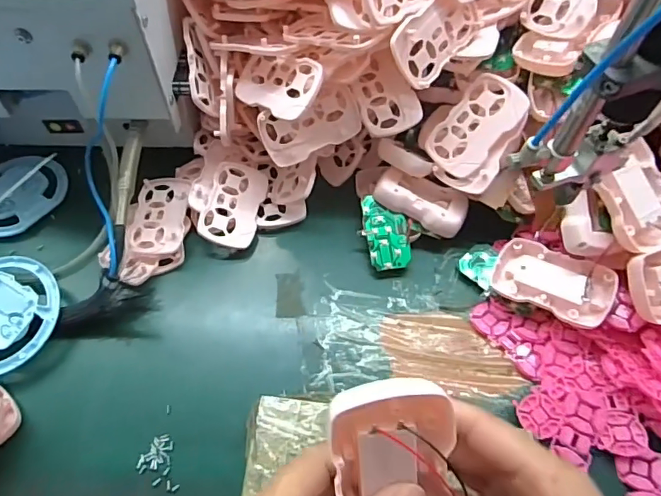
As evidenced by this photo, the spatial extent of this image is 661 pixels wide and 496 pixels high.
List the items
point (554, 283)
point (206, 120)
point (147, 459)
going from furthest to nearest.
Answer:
point (206, 120)
point (554, 283)
point (147, 459)

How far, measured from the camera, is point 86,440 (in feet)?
1.241

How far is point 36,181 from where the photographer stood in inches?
19.45

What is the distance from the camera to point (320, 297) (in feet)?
1.461

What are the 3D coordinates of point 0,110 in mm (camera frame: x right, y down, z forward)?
(-301, -125, 417)

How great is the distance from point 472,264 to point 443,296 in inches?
1.58

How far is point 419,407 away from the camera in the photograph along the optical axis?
21.5 cm

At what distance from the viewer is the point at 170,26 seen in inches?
16.16

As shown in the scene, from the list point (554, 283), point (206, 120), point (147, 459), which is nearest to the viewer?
point (147, 459)

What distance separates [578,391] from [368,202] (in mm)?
231

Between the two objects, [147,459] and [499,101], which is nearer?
[147,459]

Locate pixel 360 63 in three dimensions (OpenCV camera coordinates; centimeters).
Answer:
(2.5, -15.5, 40.6)

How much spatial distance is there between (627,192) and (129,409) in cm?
42.8

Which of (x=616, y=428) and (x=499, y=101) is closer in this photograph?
(x=616, y=428)

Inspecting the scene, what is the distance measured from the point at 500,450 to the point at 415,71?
29.2cm

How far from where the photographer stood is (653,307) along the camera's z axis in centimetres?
38.5

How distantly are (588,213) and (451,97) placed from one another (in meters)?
0.162

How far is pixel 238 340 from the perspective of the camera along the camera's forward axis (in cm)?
41.9

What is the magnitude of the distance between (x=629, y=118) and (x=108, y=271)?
0.389 m

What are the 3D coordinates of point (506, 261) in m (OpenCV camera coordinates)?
(0.152, 0.012, 0.438)

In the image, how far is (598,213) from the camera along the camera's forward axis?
1.311 ft

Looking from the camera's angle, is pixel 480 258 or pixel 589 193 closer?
pixel 589 193

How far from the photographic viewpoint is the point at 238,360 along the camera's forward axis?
41.0 cm
